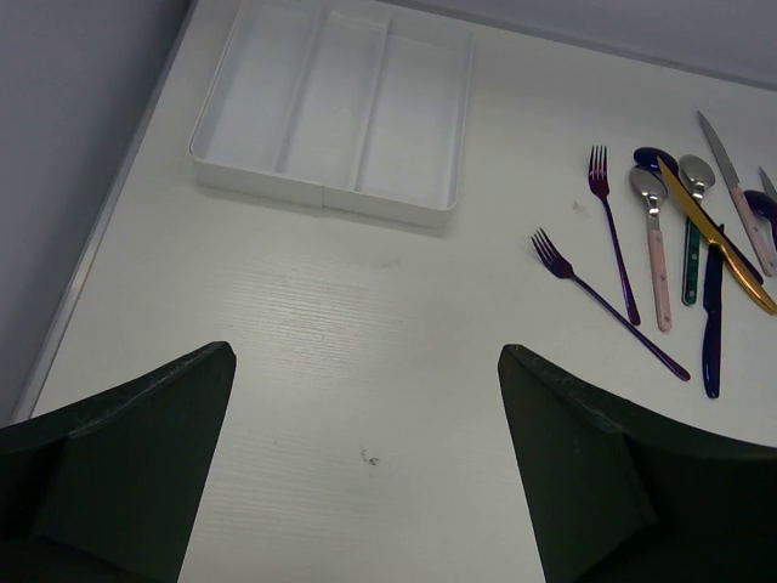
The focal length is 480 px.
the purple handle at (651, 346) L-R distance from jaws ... Right 27.5 centimeters.
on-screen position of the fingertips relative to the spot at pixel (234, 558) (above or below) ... Above.
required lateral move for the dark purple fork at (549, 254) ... Right.
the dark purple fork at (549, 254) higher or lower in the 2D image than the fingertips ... Higher.
